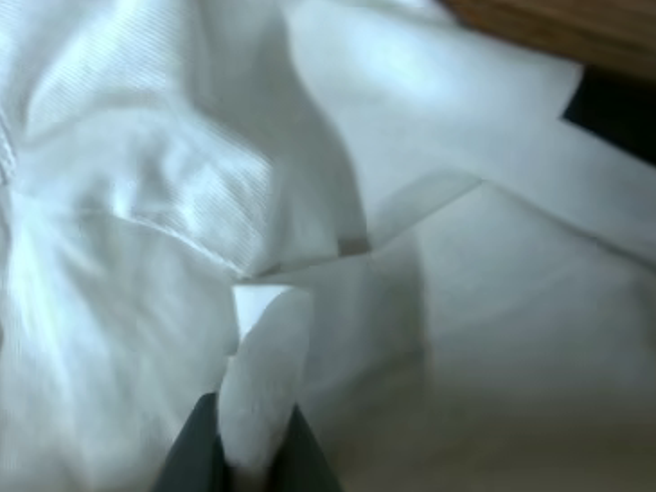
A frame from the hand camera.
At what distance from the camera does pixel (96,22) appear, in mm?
114 mm or so.
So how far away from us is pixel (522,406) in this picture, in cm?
That's 14.6 cm.
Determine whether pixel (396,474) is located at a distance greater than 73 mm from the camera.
yes
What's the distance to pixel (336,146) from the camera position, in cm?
It's roughly 12.5 cm from the lens.
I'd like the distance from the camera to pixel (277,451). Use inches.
I'd say 2.9 in.
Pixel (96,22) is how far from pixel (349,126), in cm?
Somewhere around 5.7 cm.
